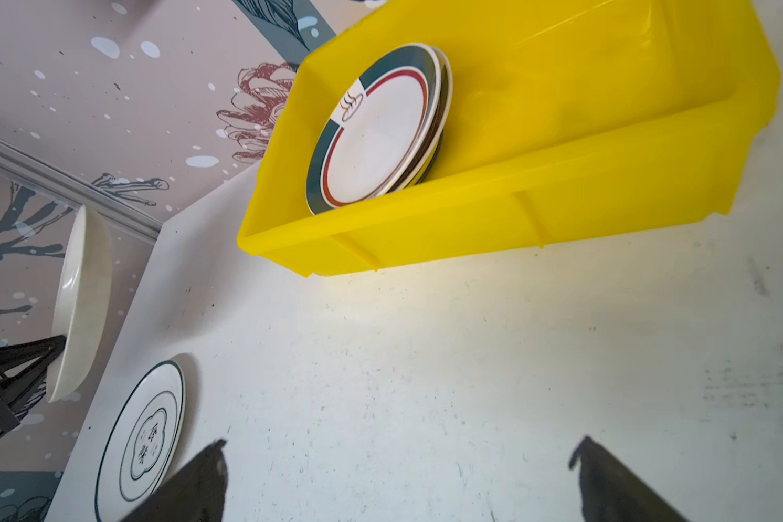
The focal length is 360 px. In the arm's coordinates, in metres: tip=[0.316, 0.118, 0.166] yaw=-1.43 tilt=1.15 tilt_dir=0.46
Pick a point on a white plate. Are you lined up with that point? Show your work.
White plate: at (85, 282)
Going straight down, the gripper lands at: (556, 483)
Gap right in the picture ≈ -0.348 m
Gap up in the picture ≈ 0.157 m
Picture right, in the arm's axes = (cos(yaw), sin(yaw)) = (cos(-1.43), sin(-1.43)) = (0.140, -0.990)
Picture up, in the arm's axes = (-sin(yaw), cos(yaw)) = (0.990, 0.140)
Move = gap right × picture right + gap up × picture up = -0.348 × (0.140, -0.990) + 0.157 × (0.990, 0.140) = (0.107, 0.366) m
Target = tip + move = (0.316, 0.118) + (0.107, 0.366) = (0.423, 0.484) m
Distance to move = √(0.107² + 0.366²) = 0.381 m
Lined up (within 0.02 m)? 0.381 ≥ 0.02, so no
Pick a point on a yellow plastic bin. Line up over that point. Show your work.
Yellow plastic bin: at (616, 74)
Going straight down, the gripper lands at: (556, 483)
Gap right in the picture ≈ 0.110 m
Gap up in the picture ≈ 0.257 m
Picture right, in the arm's axes = (cos(yaw), sin(yaw)) = (cos(-1.43), sin(-1.43)) = (0.140, -0.990)
Picture up, in the arm's axes = (-sin(yaw), cos(yaw)) = (0.990, 0.140)
Move = gap right × picture right + gap up × picture up = 0.110 × (0.140, -0.990) + 0.257 × (0.990, 0.140) = (0.270, -0.073) m
Target = tip + move = (0.316, 0.118) + (0.270, -0.073) = (0.586, 0.045) m
Distance to move = √(0.270² + (-0.073)²) = 0.280 m
Lined up already (within 0.02 m)? 0.280 ≥ 0.02, so no
